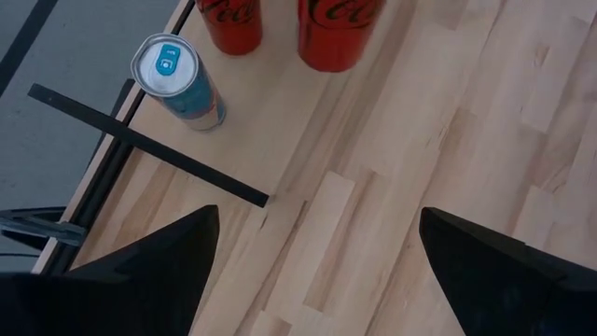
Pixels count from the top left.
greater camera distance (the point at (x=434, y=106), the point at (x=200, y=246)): the point at (x=434, y=106)
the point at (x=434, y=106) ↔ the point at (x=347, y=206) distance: 19 cm
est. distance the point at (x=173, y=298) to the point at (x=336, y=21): 21 cm
